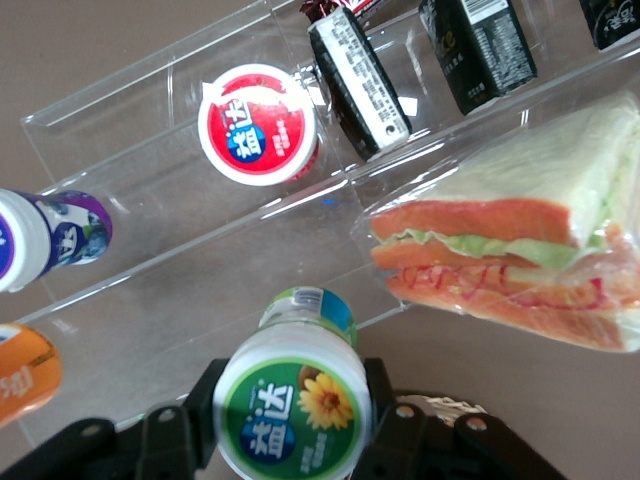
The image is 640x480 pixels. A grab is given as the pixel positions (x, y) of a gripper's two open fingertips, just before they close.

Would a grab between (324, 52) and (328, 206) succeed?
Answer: No

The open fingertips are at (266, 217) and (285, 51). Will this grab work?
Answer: Yes

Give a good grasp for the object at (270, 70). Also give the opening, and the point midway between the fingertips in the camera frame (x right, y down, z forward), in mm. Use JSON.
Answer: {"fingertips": [[224, 191], [315, 77]], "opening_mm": 77, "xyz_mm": [-30, -56, 206]}

